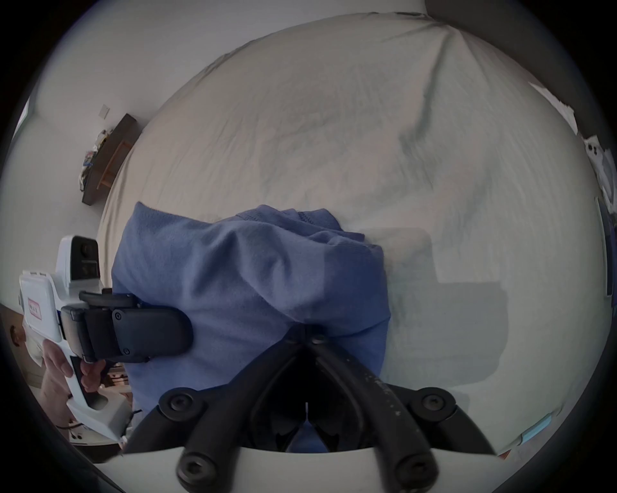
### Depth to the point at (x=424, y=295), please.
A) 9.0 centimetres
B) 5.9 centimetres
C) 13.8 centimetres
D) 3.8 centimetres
A

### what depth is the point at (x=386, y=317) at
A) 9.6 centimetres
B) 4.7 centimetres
A

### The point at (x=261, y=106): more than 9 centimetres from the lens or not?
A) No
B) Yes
B

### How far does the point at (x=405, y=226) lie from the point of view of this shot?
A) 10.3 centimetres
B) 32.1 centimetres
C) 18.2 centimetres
A

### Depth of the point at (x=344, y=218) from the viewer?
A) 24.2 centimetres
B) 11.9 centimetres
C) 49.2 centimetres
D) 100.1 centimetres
B

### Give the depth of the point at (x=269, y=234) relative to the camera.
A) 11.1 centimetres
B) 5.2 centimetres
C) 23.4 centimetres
A

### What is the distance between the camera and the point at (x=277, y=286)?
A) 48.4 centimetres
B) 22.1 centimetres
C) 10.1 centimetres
C

